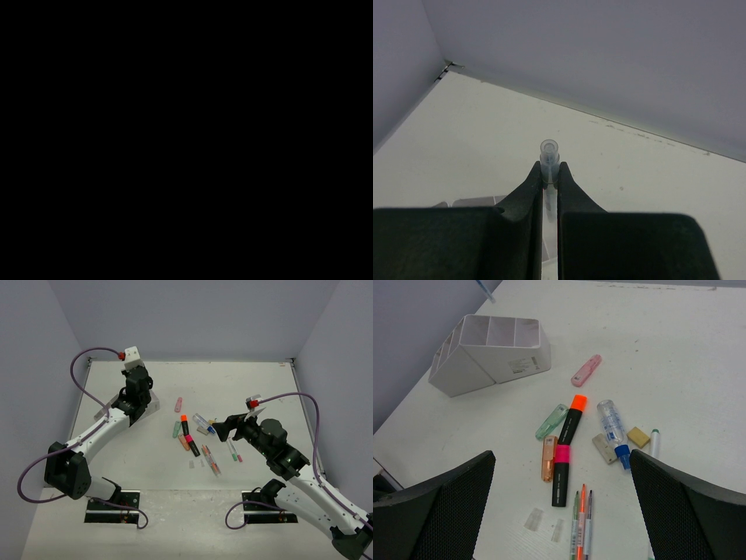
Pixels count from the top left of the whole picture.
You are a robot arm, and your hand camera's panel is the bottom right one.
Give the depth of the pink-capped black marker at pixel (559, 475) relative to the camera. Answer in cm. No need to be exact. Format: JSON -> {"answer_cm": 39}
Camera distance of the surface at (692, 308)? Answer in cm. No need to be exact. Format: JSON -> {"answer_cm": 48}
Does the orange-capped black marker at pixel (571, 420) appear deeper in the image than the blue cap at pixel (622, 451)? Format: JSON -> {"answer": true}
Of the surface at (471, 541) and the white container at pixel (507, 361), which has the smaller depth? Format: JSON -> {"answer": "surface at (471, 541)"}
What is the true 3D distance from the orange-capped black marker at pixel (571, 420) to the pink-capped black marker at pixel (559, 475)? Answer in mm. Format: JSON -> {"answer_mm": 105}
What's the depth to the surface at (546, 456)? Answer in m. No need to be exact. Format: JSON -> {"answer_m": 0.41}
